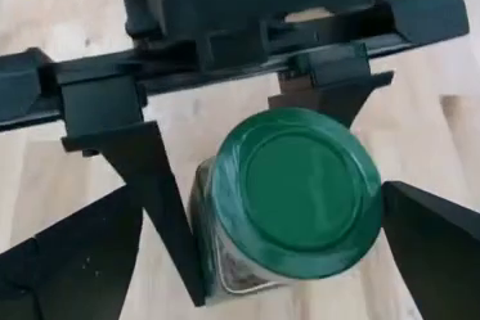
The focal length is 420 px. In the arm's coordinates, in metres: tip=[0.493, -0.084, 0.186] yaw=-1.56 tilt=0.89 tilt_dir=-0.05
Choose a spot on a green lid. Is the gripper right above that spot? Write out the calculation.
Green lid: at (300, 190)
Going straight down, the gripper lands at: (258, 196)
Gap right in the picture ≈ 0.009 m
Gap up in the picture ≈ -0.002 m
Picture right, in the arm's axes = (cos(yaw), sin(yaw)) = (cos(-1.56), sin(-1.56)) = (0.011, -1.000)
Picture up, in the arm's axes = (-sin(yaw), cos(yaw)) = (1.000, 0.011)
Move = gap right × picture right + gap up × picture up = 0.009 × (0.011, -1.000) + (-0.002) × (1.000, 0.011) = (-0.002, -0.009) m
Target = tip + move = (0.493, -0.084) + (-0.002, -0.009) = (0.491, -0.093) m
Length of the move = √((-0.002)² + (-0.009)²) = 0.009 m
Lined up (within 0.02 m)? 0.009 < 0.02, so yes
